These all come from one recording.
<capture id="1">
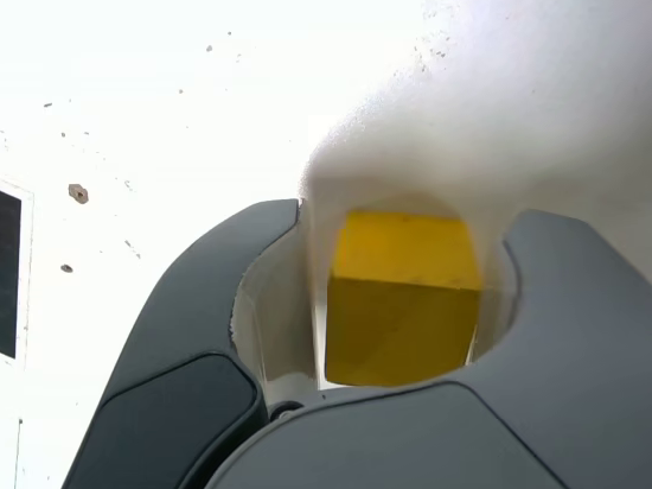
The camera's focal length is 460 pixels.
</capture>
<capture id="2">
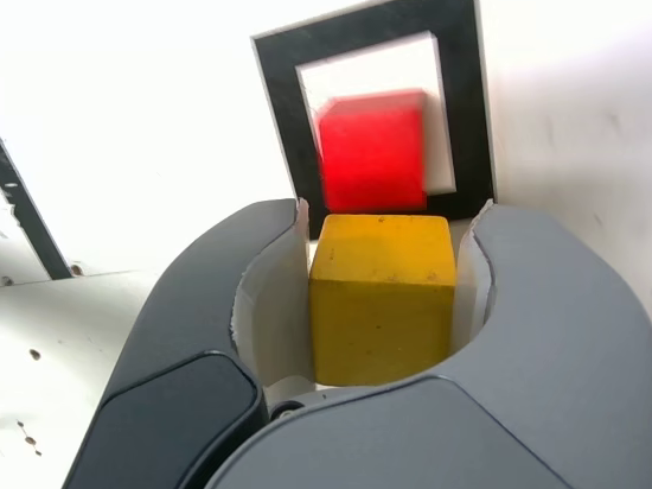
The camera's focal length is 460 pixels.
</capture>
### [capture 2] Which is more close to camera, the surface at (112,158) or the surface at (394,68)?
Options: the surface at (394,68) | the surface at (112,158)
the surface at (394,68)

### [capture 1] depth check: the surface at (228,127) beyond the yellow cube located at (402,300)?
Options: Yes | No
Yes

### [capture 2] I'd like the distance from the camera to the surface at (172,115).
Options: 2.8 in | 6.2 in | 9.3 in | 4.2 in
9.3 in

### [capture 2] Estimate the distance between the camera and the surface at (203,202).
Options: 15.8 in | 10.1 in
10.1 in

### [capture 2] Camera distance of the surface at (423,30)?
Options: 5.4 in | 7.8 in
7.8 in

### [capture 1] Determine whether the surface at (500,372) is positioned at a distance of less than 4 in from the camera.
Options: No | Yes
Yes

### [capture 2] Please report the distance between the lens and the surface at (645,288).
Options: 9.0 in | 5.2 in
9.0 in

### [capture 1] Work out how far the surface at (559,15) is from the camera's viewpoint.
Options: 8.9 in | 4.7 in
4.7 in

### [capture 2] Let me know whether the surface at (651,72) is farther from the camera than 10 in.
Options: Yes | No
No

